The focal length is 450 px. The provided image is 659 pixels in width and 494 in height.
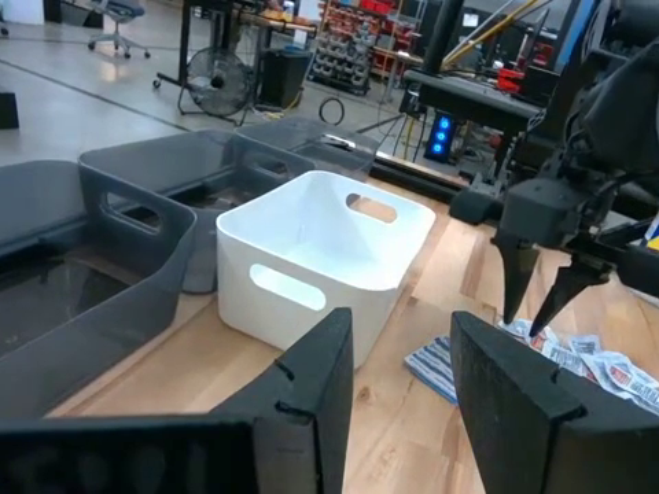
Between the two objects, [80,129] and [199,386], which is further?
[80,129]

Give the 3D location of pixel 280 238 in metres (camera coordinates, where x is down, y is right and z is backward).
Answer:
(-0.009, -0.047, -0.451)

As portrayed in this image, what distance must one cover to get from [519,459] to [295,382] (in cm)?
3.8

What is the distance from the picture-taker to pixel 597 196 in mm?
314

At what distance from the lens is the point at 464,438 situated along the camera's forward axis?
0.308m

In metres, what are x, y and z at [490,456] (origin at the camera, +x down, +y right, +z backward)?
(0.039, 0.030, -0.079)

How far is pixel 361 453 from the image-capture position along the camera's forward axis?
285 millimetres

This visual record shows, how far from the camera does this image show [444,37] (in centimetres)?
101.4

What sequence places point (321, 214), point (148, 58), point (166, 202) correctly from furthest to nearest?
point (148, 58), point (321, 214), point (166, 202)

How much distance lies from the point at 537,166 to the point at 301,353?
693mm

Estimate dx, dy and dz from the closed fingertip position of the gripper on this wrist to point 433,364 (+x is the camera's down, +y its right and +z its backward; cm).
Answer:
(7.7, 6.7, -25.5)

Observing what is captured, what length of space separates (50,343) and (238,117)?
3.510m

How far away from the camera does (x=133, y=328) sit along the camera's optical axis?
0.311 m

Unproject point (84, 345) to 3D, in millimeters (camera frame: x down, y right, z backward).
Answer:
(58, -143, -271)

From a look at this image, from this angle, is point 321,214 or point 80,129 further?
point 80,129

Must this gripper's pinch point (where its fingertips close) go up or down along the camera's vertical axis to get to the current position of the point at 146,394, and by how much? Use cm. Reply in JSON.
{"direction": "down", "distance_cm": 7.5}

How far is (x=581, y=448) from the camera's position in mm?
52

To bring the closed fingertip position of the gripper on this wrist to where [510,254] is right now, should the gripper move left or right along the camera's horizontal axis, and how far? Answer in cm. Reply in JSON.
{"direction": "right", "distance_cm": 13.6}

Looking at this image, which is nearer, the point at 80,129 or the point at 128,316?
the point at 128,316

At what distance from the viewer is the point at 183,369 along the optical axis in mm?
318

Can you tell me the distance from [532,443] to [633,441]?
2.3cm

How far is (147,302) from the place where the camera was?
31.1cm

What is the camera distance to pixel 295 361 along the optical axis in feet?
0.254

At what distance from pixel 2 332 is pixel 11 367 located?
122mm

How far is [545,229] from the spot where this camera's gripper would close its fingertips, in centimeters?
23.3

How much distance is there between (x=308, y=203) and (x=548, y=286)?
1.072ft

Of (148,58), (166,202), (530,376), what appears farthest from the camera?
(148,58)
